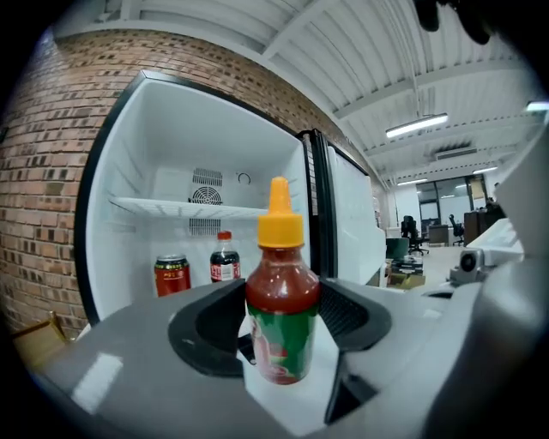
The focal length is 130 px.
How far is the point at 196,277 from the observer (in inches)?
11.83

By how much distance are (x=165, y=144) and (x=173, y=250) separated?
0.886 ft

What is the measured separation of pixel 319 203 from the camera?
0.290 m

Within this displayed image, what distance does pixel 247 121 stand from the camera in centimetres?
23.9

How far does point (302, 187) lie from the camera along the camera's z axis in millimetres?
314

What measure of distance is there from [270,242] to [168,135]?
1.137 ft

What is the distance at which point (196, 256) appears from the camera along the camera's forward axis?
12.23 inches

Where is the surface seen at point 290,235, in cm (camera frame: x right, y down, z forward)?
(0.9, 1.4, 9.0)

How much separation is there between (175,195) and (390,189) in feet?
17.691

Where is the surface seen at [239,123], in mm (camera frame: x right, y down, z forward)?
(-82, -201, 240)

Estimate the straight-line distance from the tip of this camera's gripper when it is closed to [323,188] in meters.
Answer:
0.231

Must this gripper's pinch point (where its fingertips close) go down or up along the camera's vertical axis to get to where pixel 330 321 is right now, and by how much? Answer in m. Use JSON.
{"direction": "down", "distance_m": 0.032}

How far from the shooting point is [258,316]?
8.7cm

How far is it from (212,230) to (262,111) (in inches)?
12.99

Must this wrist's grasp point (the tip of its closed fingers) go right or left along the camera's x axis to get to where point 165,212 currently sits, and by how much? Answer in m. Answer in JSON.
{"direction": "left", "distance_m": 0.225}

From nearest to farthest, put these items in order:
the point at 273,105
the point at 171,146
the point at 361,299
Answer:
1. the point at 361,299
2. the point at 171,146
3. the point at 273,105

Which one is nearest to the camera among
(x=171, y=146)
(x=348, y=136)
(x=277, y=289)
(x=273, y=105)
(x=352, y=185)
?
(x=277, y=289)

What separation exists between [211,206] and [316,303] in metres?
0.191

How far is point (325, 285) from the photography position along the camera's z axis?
0.316 ft

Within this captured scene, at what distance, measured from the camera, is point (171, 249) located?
0.884 ft

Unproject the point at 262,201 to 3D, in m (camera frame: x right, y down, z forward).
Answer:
(-0.052, -0.047, 0.433)

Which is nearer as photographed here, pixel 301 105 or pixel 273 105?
pixel 273 105

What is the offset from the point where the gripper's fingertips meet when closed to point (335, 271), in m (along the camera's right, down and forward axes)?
(0.123, 0.072, 0.155)

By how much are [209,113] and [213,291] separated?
0.974 feet

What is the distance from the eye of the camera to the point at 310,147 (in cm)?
32.1

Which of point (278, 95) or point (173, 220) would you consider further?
point (278, 95)

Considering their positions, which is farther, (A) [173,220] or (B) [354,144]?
(B) [354,144]
